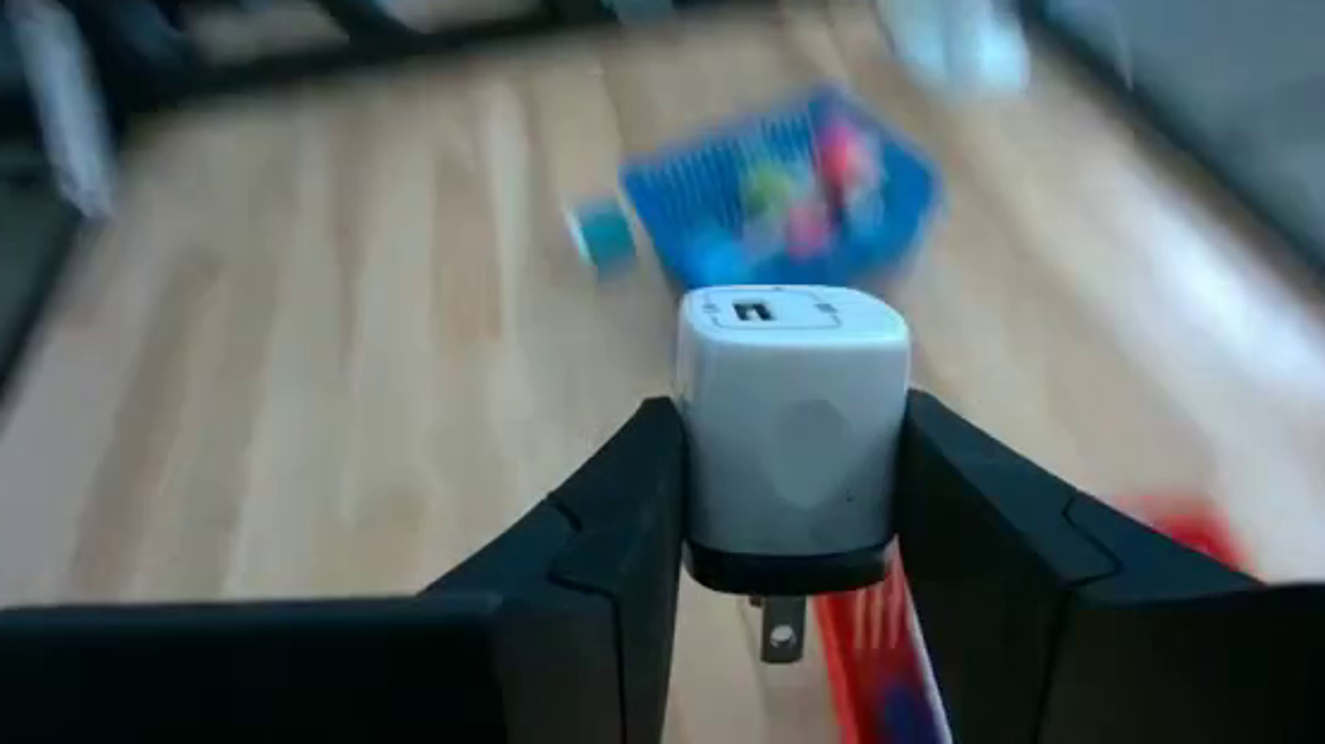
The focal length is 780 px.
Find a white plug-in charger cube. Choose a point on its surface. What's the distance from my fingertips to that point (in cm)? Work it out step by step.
Where the fingertips would meet: at (802, 438), depth ≈ 10.9 cm
White plug-in charger cube: at (790, 438), depth ≈ 9.4 cm
Ahead = object depth − fingertip depth = 9.4 − 10.9 = -1.5 cm
Right of the fingertips ≈ -0.3 cm
Down from the fingertips ≈ -0.3 cm
Distance = √(ahead² + right² + down²) = √((-1.5)² + (-0.3)² + (-0.3)²) = 1.6 cm
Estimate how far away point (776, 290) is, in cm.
11.2
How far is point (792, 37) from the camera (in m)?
0.663
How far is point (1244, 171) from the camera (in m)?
0.489
